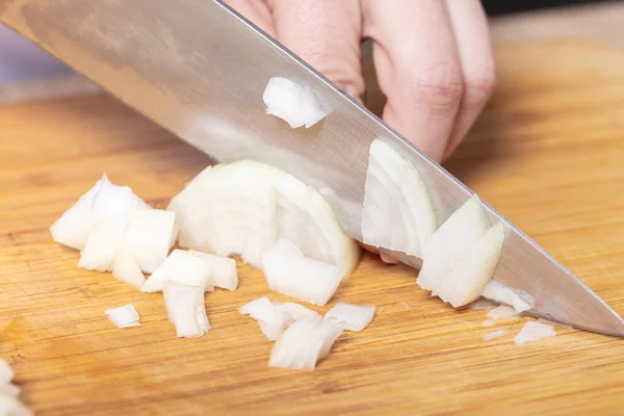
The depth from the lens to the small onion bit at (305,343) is 285 millimeters.
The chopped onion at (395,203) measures 17 millimeters across.
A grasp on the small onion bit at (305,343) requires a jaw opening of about 11 millimeters.
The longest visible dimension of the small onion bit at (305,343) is 19 millimeters.
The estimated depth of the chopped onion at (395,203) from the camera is 307 millimeters.
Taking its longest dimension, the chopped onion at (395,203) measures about 29 millimeters.
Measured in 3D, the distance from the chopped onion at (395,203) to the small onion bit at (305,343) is 45 millimeters.
